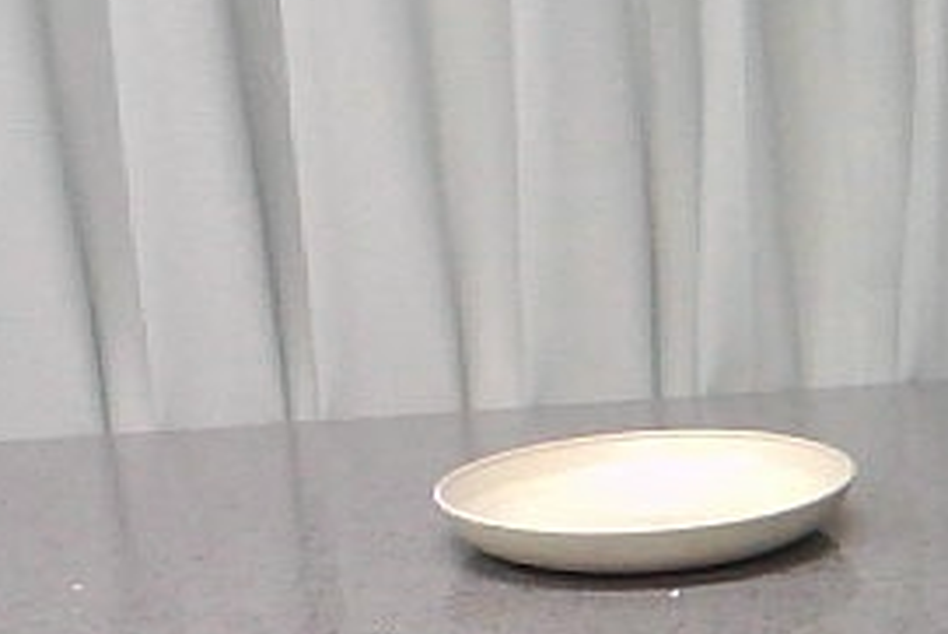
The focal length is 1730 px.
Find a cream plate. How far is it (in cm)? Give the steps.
Location: (631, 499)
Edge pixels: (439, 502), (837, 502)
Size in the image = 837 - 439 = 398 px
True size ~ 18.3 cm
Depth = focal length * true size / size in the image = 1730 * 18.3 / 398 = 79.5 cm
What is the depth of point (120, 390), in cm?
117.5
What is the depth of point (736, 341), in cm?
112.7
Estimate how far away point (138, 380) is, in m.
1.170
